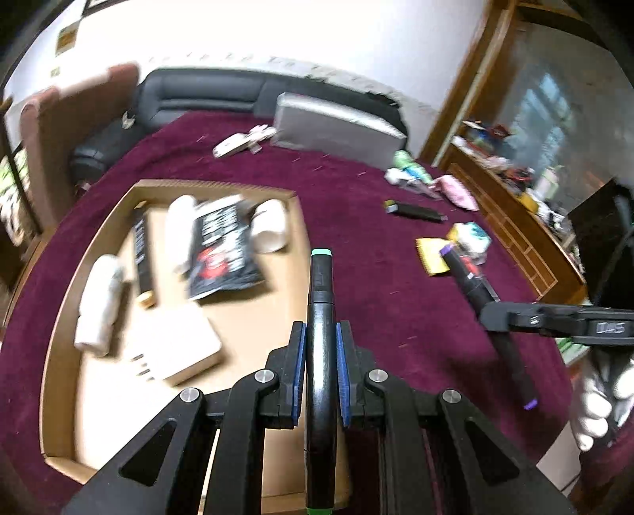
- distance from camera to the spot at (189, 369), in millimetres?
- 135 millimetres
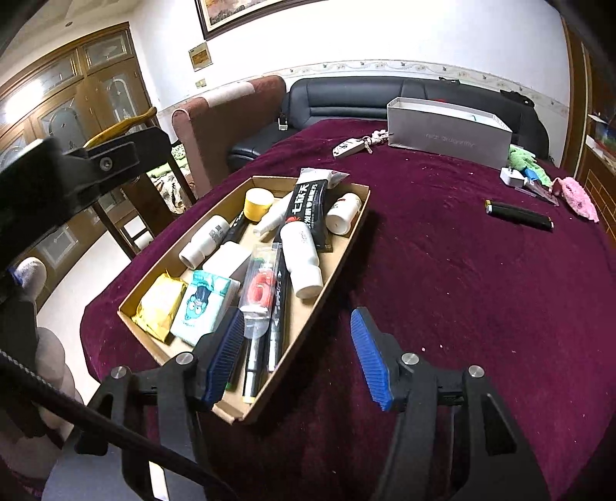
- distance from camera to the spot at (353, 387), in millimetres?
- 165 millimetres
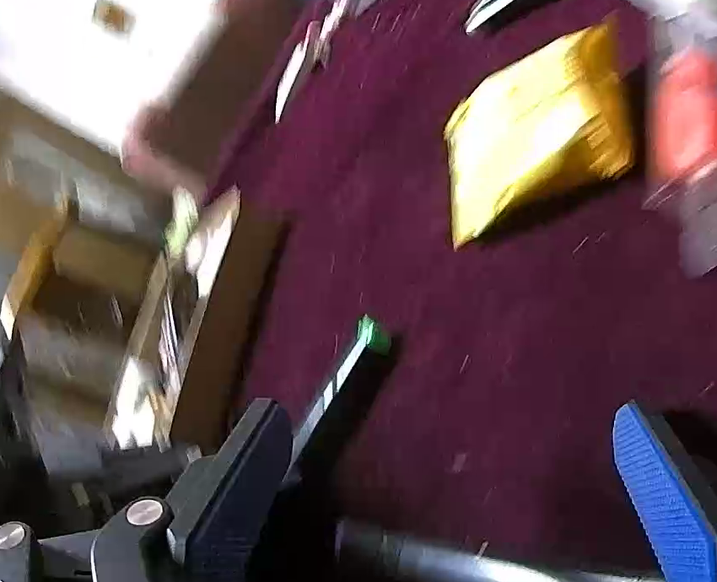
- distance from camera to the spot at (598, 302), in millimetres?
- 135 millimetres
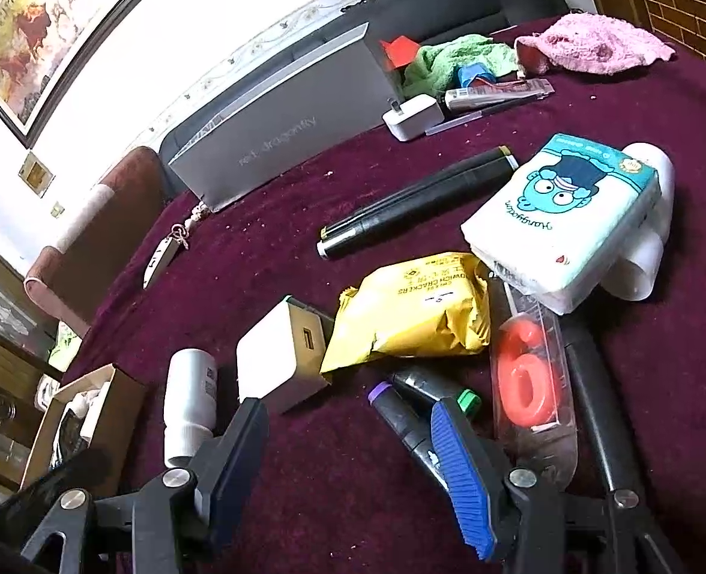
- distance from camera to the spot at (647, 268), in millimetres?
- 111 millimetres
